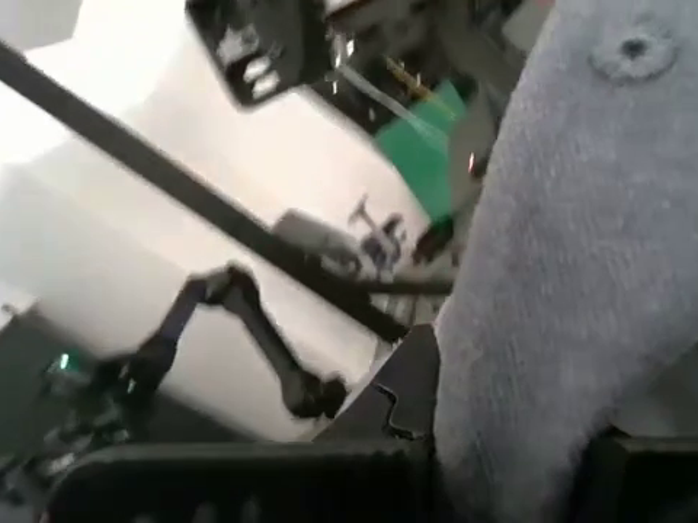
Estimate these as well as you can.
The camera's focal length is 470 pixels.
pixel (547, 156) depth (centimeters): 6.5
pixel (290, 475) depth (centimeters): 3.5
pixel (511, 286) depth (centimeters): 6.6
